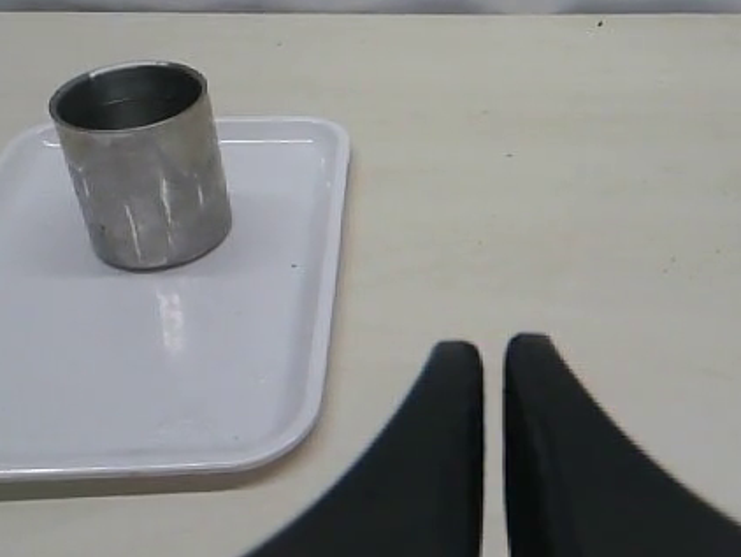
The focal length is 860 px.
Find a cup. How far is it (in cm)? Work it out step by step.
Pixel: (115, 146)
Edge pixels: (121, 63), (161, 267)
Apparent span = √((161 - 121)² + (267 - 63)²) = 208 px
Physical span ≈ 10.5 cm
Depth = focal length · physical span / apparent span = 860 · 10.5 / 208 = 43.4 cm
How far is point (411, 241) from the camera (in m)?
0.463
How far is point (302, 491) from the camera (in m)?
0.334
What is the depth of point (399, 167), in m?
0.523
